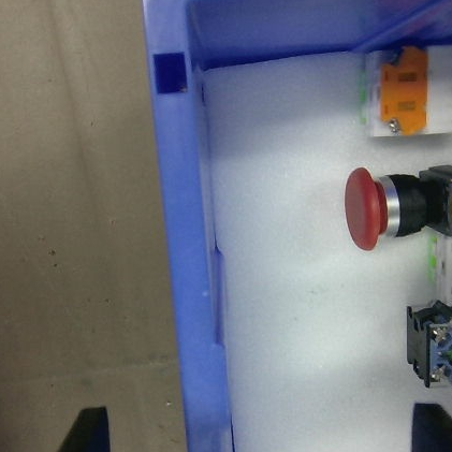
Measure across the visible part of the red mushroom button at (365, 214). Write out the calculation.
True size ≈ 3.9 cm
Edges: (360, 167), (370, 251)
Size in the image = √((370 - 360)² + (251 - 167)²) = 85 px
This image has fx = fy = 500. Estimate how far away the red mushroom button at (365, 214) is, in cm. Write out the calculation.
Depth = focal length × true size / size in the image = 500 × 3.9 / 85 = 22.9 cm
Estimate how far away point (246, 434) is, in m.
0.288
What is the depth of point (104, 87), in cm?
26.5
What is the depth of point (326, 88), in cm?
24.7
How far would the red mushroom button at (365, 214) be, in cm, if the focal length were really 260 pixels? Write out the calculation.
Depth = focal length × true size / size in the image = 260 × 3.9 / 85 = 11.9 cm
